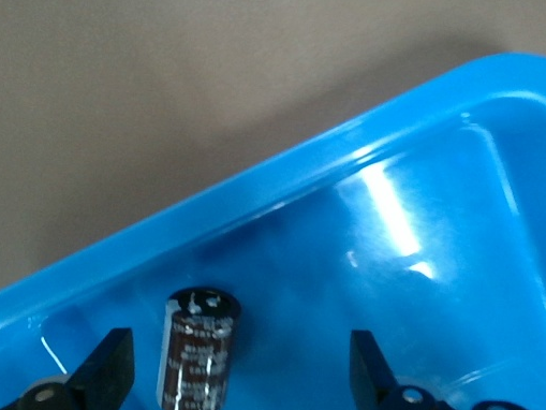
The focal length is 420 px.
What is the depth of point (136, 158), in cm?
17.1
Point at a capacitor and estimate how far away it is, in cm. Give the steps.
Location: (197, 354)
Opposite edges: (162, 350), (229, 358)
Span in pixels = sqrt((229 - 162)**2 + (358 - 350)**2) = 67 px
Physical span ~ 2.7 cm
Distance = focal length * physical span / span in pixels = 420 * 2.7 / 67 = 16.9 cm
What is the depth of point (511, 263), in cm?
17.8
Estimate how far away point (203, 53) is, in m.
0.160
